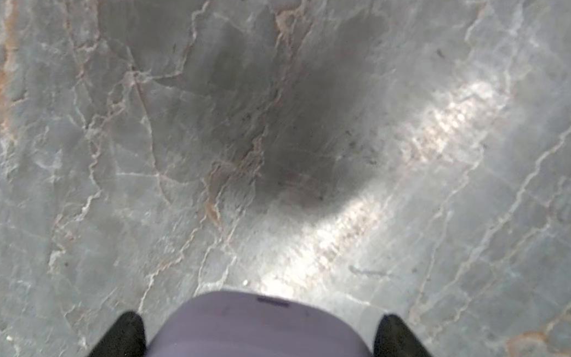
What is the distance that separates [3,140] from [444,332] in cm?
17.9

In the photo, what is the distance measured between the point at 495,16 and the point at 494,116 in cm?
2.8

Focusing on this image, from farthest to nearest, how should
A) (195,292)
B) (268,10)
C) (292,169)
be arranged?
1. (195,292)
2. (292,169)
3. (268,10)

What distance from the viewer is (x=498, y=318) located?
0.144 metres

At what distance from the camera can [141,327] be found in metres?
0.097

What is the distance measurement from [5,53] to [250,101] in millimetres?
88

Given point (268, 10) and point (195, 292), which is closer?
point (268, 10)

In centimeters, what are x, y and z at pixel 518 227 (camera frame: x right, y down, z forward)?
(7.5, 1.4, 12.8)

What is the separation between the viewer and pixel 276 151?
12.4 cm

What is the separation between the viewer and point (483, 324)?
0.146 meters

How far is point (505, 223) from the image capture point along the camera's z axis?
0.420 feet

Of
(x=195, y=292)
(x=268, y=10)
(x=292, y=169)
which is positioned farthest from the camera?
(x=195, y=292)

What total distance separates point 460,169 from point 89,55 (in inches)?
4.98

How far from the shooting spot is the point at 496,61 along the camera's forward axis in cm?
10.6

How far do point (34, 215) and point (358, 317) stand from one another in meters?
0.134

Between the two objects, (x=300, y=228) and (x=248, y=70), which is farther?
(x=300, y=228)

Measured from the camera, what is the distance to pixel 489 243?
132 millimetres

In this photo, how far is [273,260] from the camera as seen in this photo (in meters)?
0.143

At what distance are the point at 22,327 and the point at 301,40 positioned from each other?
17.9 centimetres

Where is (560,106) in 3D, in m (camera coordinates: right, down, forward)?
(0.079, -0.020, 0.110)

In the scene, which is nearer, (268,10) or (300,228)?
(268,10)

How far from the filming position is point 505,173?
0.396ft

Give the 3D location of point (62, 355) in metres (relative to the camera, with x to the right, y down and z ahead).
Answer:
(-0.106, 0.077, 0.181)
